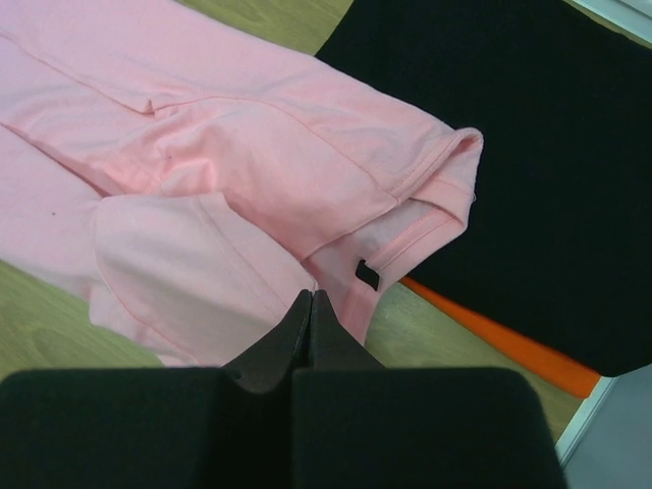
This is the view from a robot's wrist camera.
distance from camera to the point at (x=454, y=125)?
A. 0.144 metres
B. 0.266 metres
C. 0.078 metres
B
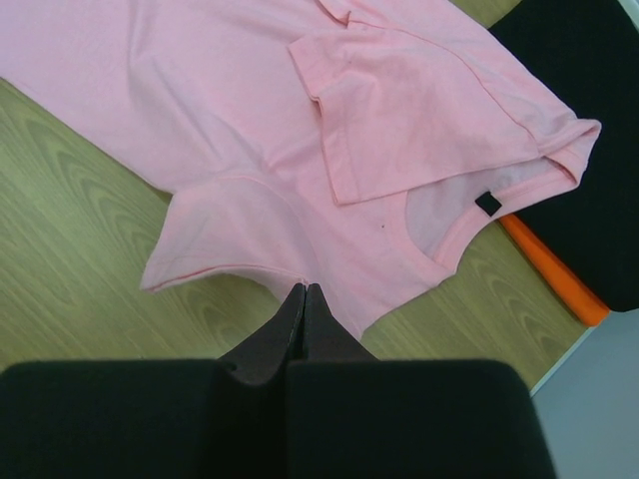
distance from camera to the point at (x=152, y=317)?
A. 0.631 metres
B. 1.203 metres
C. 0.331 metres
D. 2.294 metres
C
